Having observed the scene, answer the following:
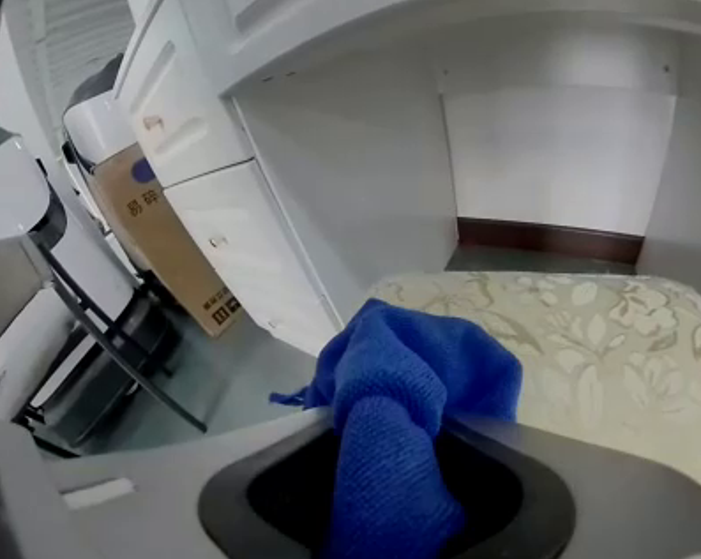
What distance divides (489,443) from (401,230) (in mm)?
527

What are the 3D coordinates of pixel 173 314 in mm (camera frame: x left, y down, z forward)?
(851, 169, 1194)

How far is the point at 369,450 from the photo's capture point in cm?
6.4

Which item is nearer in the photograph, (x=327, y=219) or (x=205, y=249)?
(x=327, y=219)

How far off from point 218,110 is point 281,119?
0.242 ft

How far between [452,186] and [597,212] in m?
0.434

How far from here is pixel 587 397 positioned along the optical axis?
8.2 centimetres

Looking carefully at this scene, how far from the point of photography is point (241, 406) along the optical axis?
67.6 cm

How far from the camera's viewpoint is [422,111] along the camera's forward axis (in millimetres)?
545

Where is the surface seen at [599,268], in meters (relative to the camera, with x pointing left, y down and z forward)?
(-0.714, -0.028, 0.573)

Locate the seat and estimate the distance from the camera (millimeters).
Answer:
[629, 342], 87 millimeters

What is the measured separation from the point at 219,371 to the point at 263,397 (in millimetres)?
228

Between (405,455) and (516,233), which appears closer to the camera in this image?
(405,455)

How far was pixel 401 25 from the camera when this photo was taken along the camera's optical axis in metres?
0.140

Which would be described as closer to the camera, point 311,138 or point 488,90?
point 311,138

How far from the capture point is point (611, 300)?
4.19 inches

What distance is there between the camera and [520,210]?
2.215ft

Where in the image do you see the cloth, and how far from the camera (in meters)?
[399, 408], 0.073 meters

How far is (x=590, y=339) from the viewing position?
3.90 inches
